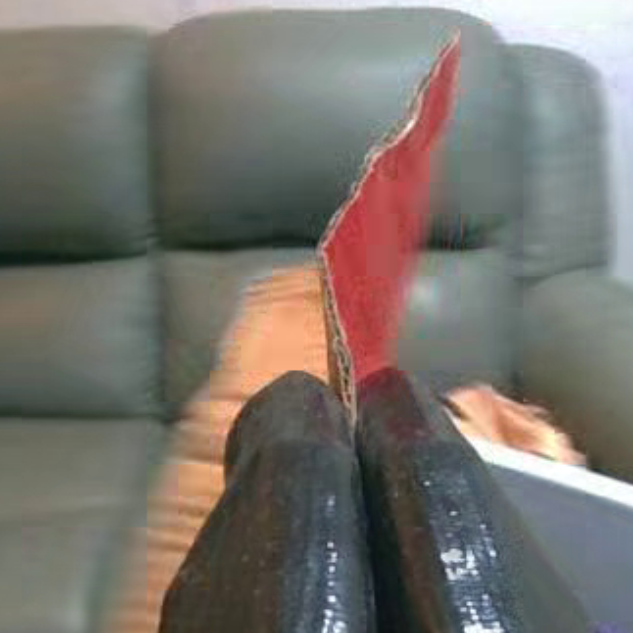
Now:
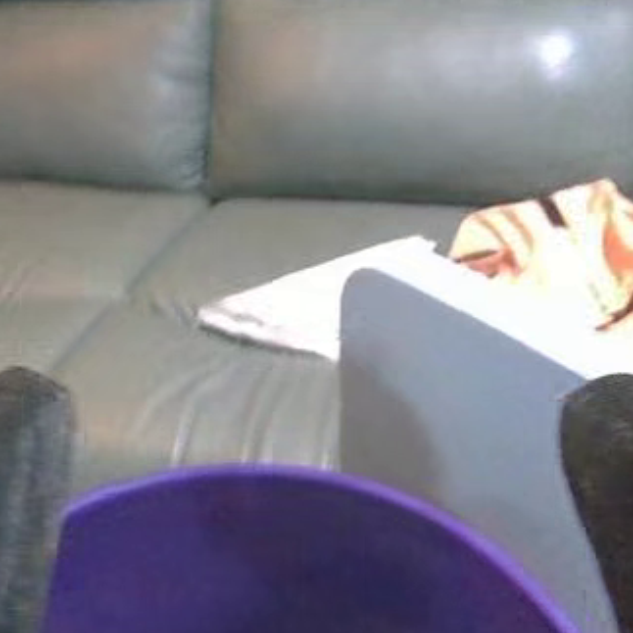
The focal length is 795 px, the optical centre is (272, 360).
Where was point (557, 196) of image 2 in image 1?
[453, 398]
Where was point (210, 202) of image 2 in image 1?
[165, 423]
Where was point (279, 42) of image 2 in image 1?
[220, 295]
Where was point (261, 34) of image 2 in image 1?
[204, 289]
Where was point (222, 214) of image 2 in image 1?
[183, 431]
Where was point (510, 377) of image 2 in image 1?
[523, 496]
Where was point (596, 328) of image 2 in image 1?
hidden
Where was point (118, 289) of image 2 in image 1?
[120, 499]
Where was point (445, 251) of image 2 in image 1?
hidden
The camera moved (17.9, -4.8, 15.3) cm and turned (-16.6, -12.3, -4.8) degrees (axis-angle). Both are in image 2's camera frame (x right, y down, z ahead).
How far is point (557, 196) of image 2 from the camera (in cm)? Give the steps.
Same point in image 1: (453, 398)
Lens distortion: small
With the camera's turn undone = (453, 398) rotated by (16.6, 12.3, 4.8) degrees = (660, 182)
Disparity in x = 660 - 557 = 103 px
Pixels from centre = 660 - 272 = 388 px
Depth = (focal length × move right - pixels from centre × move ahead) / disparity = (795 × 17.9 - 388 × 15.3) / 103 = (14230.5 - 5936.4) / 103 = 8294.1 / 103 = 80.5 cm
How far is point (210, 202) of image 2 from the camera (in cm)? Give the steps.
Same point in image 1: (165, 423)
Lens distortion: small
With the camera's turn undone = (165, 423) rotated by (16.6, 12.3, 4.8) degrees = (342, 188)
Disparity in x = 342 - 210 = 132 px
Pixels from centre = 342 - 272 = 70 px
Depth = (focal length × move right - pixels from centre × move ahead) / disparity = (795 × 17.9 - 70 × 15.3) / 132 = (14230.5 - 1071) / 132 = 13159.5 / 132 = 99.7 cm
